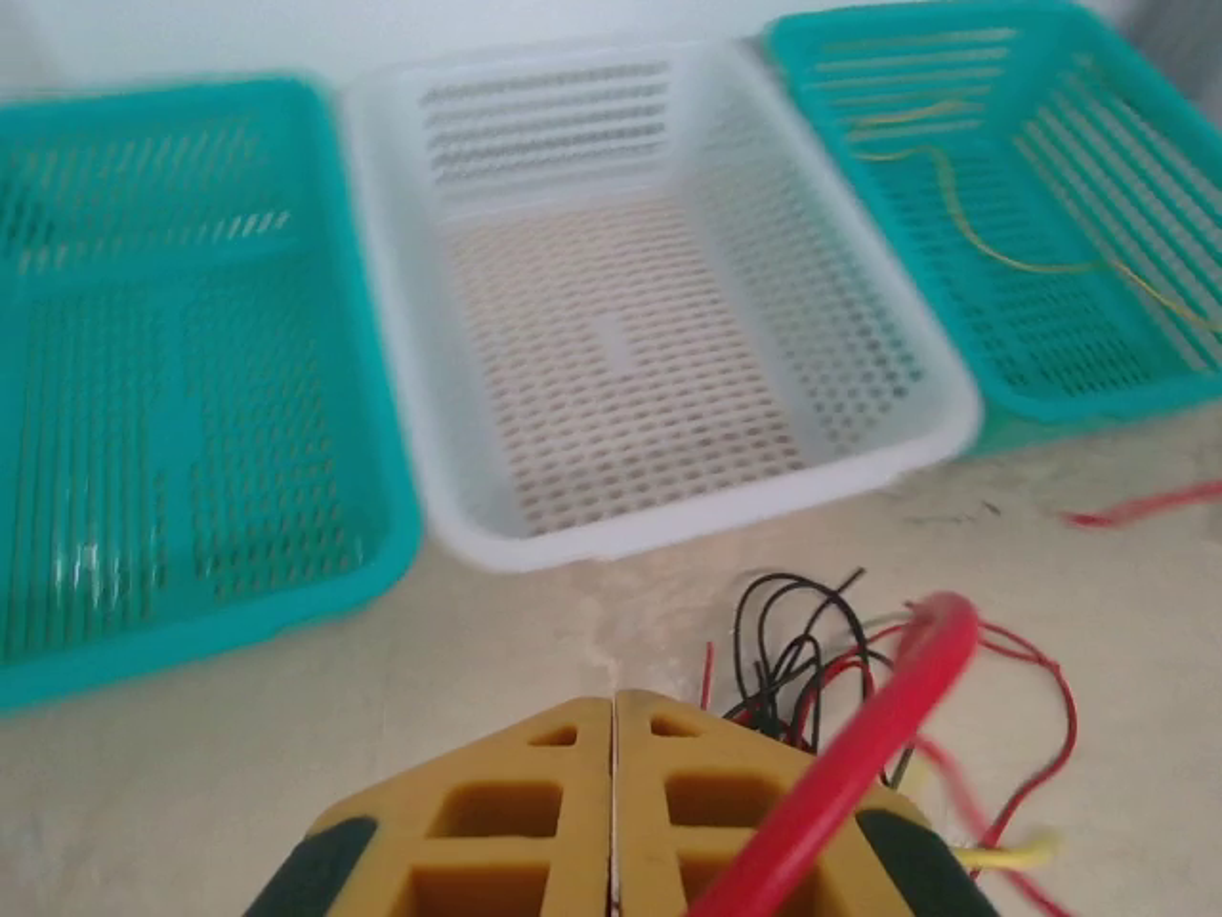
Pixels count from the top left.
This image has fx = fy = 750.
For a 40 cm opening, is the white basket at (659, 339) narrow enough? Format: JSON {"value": true}
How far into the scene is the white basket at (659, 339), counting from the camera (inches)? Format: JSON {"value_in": 19.2}
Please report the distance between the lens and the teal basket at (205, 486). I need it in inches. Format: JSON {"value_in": 16.3}
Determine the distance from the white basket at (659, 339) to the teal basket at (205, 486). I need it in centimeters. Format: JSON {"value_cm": 28.6}
